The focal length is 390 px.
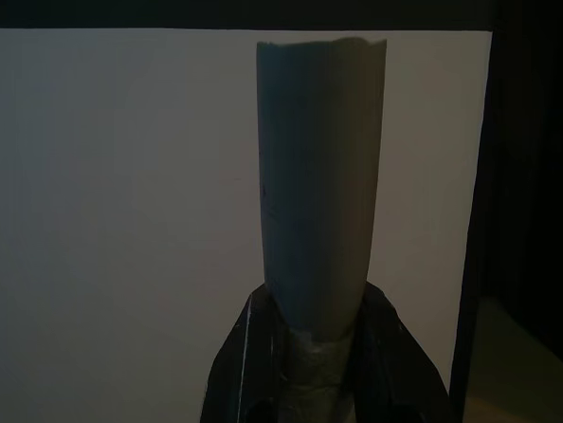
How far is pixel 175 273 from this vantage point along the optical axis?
0.533 m

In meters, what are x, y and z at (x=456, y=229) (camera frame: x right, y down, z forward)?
(0.237, 0.025, 0.521)

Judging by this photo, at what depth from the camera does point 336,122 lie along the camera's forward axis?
62 millimetres

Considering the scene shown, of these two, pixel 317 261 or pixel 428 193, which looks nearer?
pixel 317 261

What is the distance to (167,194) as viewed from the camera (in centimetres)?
50.6

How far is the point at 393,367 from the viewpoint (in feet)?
0.225

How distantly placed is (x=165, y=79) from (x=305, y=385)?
457 mm

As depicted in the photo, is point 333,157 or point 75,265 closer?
point 333,157

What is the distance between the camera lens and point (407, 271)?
53.5 centimetres

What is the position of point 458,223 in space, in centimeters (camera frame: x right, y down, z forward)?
(23.9, 1.6, 51.9)

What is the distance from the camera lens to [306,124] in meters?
0.062

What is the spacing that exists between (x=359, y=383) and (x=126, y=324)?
1.785 feet

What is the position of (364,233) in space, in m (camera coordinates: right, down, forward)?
(0.016, 0.004, 0.075)

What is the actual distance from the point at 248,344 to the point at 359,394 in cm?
2.8

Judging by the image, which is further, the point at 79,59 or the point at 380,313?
the point at 79,59

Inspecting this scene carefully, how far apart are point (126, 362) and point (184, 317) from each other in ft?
0.388

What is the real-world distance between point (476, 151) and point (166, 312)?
476 millimetres

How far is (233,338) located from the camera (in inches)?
2.93

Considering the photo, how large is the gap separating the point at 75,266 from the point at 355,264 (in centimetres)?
55.2

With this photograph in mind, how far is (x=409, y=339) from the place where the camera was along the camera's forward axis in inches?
2.94

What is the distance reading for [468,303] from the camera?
54.8cm
